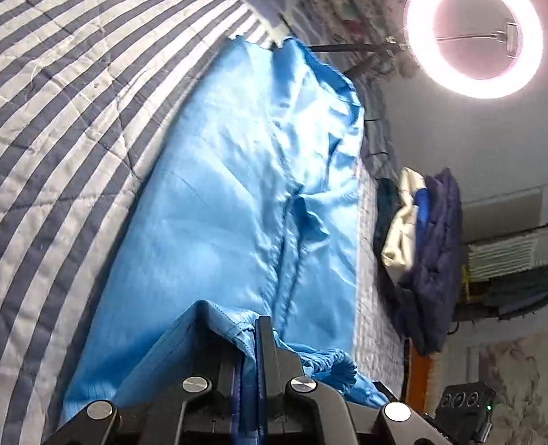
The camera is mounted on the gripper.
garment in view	yep
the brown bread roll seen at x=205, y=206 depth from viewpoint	no brown bread roll in view
